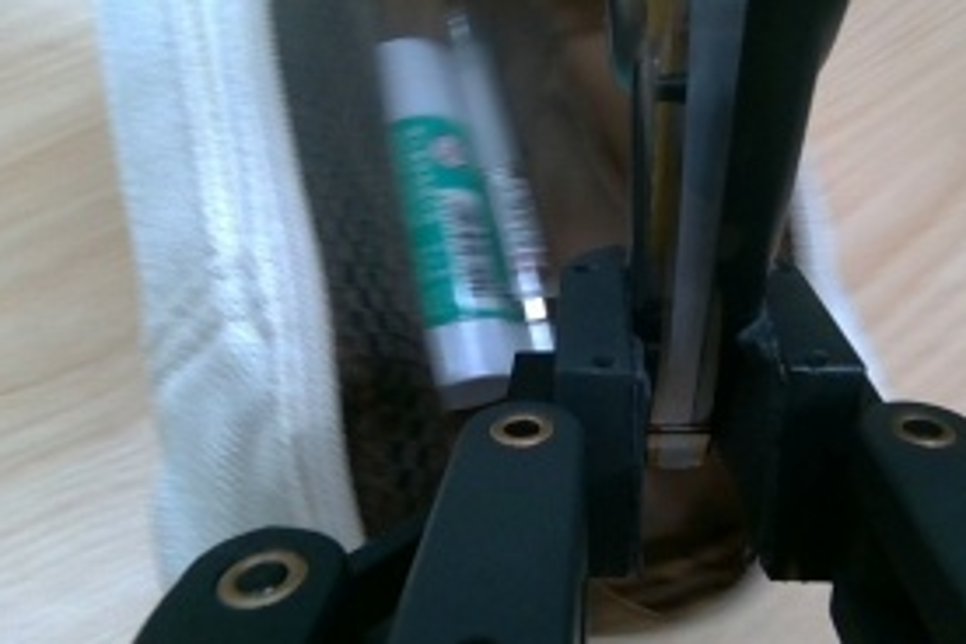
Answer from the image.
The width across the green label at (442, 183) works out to 2 cm.
